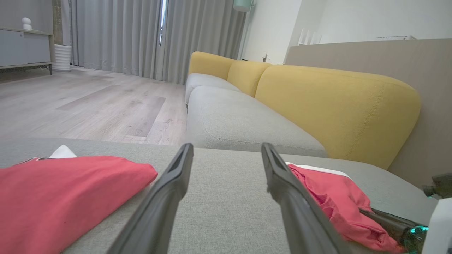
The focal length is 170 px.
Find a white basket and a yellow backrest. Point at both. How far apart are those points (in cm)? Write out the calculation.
White basket: at (61, 65), depth ≈ 231.5 cm
Yellow backrest: at (355, 108), depth ≈ 70.4 cm
Difference in the image plane ≈ 297.2 cm
Depth difference = 231.5 - 70.4 = 161.1 cm
Straight-line distance = √(difference in the image plane² + depth difference²) = √(297.2² + 161.1²) = 338.1 cm
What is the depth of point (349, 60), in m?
1.110
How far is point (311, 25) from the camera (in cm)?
174.0
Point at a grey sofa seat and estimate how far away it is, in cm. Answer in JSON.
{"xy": [233, 122], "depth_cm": 69.8}
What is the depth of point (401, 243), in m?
0.217
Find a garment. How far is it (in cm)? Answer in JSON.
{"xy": [61, 193], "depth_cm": 16.5}
